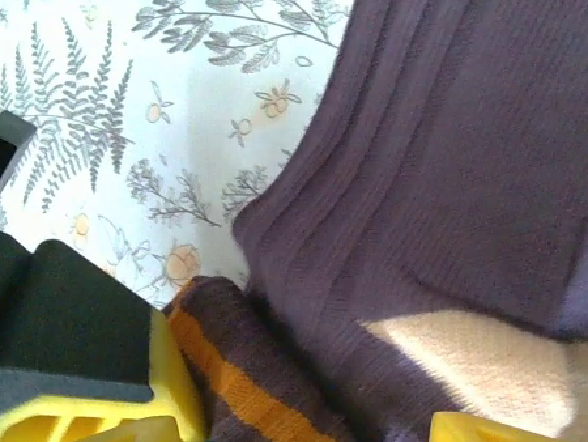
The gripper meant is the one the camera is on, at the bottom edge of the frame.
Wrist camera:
How far do the arm's fingertips sit from the sock near (442, 245)? Round it. Tell me briefly.

Distance from the fingertips to the sock near (442, 245): 6 cm.

